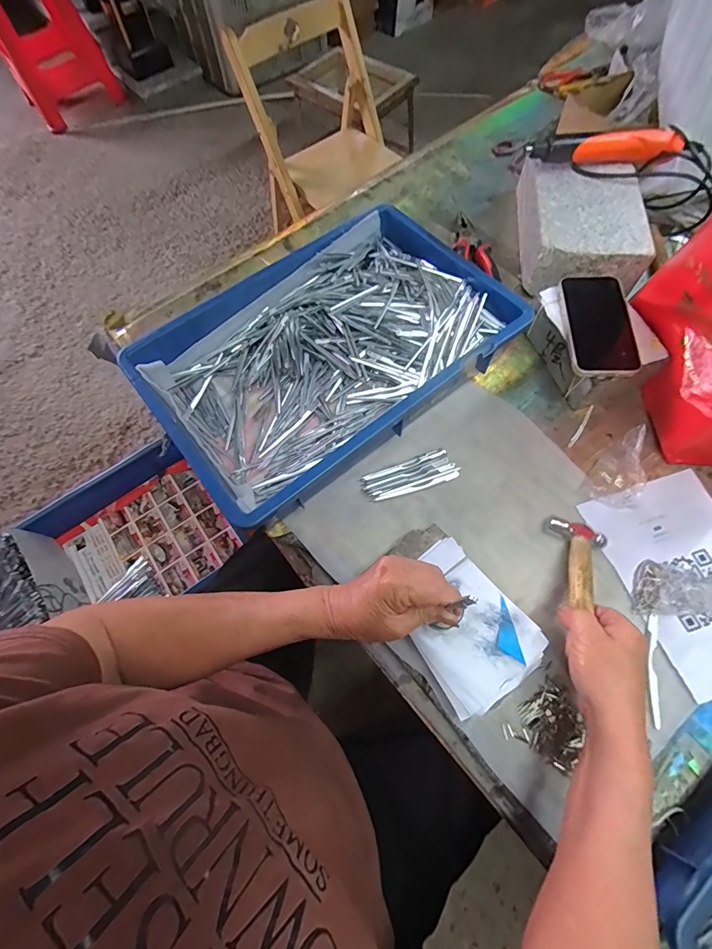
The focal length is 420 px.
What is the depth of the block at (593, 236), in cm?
61.5
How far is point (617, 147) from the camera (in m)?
0.58
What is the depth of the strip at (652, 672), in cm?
41.1
